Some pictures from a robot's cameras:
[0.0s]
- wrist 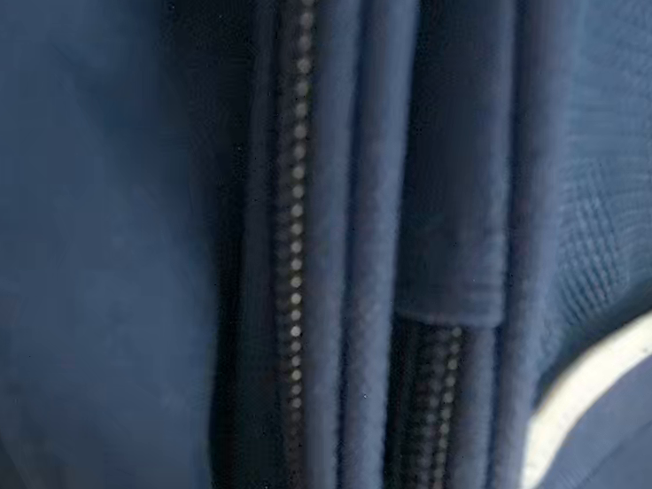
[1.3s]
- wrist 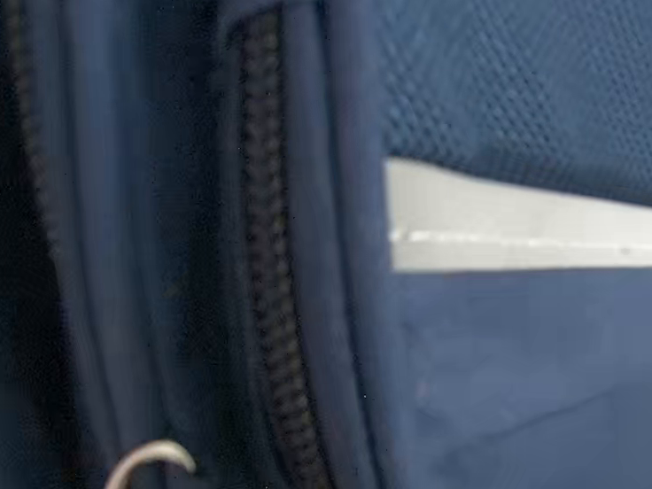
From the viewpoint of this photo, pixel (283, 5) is five centimetres away.
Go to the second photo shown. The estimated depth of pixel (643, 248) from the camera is nine centimetres.
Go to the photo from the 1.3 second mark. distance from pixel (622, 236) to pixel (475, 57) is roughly four centimetres
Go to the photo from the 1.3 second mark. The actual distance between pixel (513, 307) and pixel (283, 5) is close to four centimetres.
